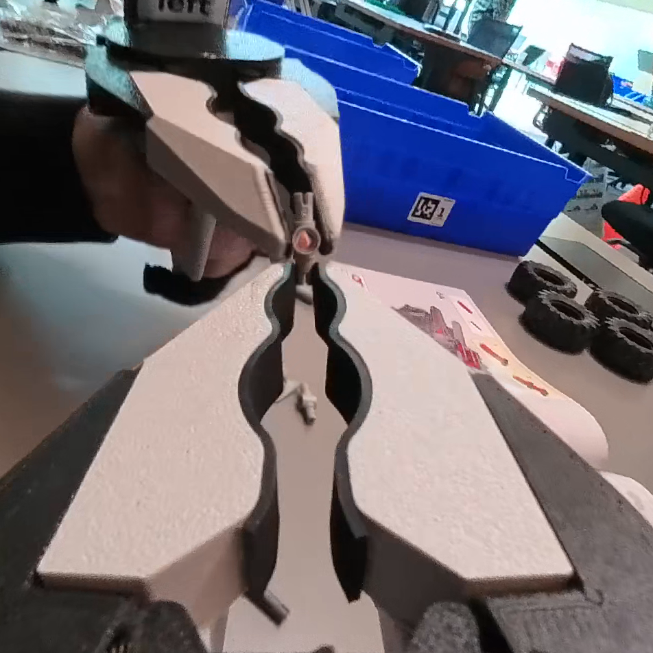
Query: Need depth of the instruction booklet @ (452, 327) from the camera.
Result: 40.8 centimeters
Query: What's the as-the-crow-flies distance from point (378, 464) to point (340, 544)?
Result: 1.2 centimeters
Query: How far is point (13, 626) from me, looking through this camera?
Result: 5.8 centimeters
